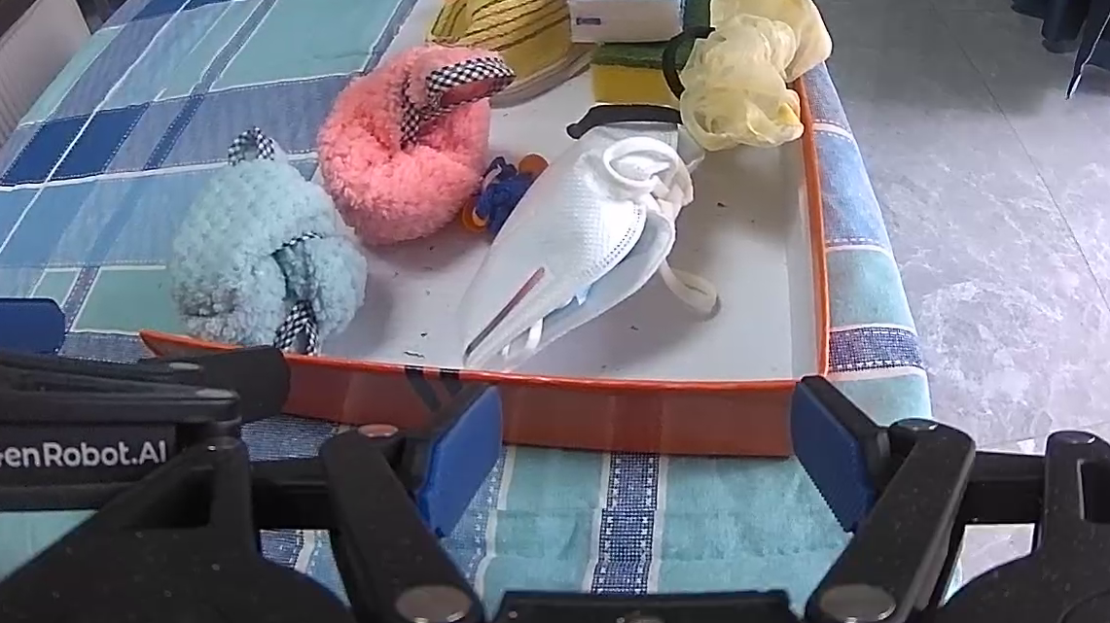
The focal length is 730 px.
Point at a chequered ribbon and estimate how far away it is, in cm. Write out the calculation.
Location: (436, 103)
Opposite edges: (402, 117), (498, 56)
Size in pixels = sqrt((498 - 402)^2 + (117 - 56)^2) = 114 px
Actual size ≈ 4.6 cm
Distance = focal length * actual size / size in pixels = 730 * 4.6 / 114 = 29.5 cm
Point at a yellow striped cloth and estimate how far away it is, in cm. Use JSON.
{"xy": [513, 3], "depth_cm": 32.9}
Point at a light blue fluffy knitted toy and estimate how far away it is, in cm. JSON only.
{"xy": [249, 253], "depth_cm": 22.3}
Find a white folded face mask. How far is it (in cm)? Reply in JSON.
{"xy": [580, 245], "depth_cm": 24.0}
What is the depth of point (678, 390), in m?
0.21
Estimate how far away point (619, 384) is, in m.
0.21
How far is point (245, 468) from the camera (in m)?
0.08
